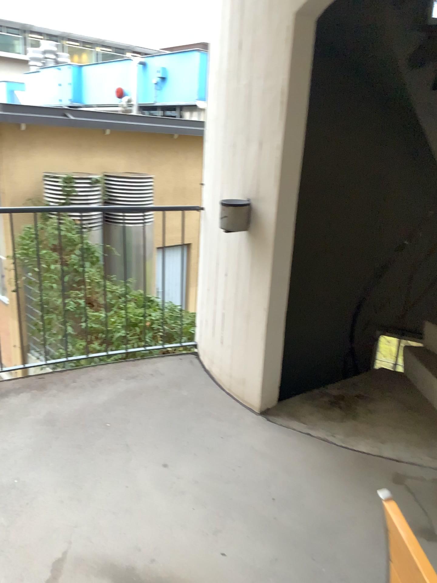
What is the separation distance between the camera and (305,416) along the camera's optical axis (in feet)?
8.87

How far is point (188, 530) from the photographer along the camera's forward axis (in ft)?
6.13

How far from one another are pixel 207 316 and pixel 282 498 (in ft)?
4.15

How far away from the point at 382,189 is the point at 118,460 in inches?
142

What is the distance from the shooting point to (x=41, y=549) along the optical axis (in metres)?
1.74

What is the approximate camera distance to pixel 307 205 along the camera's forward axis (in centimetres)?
471

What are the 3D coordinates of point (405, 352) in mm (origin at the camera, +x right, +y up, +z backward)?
(1265, -458, -3264)

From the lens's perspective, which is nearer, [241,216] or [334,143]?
[241,216]

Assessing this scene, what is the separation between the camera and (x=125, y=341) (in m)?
3.23

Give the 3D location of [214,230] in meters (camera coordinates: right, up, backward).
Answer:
(-0.02, 0.33, -2.90)

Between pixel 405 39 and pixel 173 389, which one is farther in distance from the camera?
pixel 405 39

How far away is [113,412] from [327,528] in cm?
125

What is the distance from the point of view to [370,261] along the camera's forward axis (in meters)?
4.86

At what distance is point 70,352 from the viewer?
307 centimetres

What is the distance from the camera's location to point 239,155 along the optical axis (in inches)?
99.3

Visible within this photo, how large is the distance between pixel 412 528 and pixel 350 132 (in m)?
3.62

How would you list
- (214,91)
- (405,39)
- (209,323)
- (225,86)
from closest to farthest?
(225,86), (214,91), (209,323), (405,39)

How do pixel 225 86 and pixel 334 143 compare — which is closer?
pixel 225 86

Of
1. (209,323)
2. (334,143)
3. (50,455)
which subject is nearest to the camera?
(50,455)

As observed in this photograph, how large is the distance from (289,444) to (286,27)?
1974mm

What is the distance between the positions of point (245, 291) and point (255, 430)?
29.0 inches

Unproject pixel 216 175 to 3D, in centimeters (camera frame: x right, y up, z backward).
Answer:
(-1, 63, -279)

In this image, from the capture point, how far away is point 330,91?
436 cm
